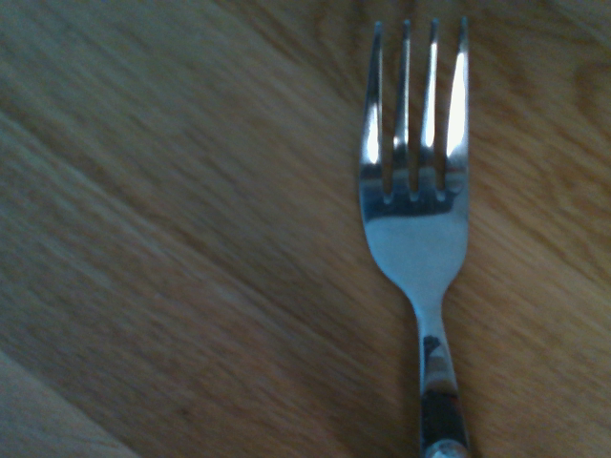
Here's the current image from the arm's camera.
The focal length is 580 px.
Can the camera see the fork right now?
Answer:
yes
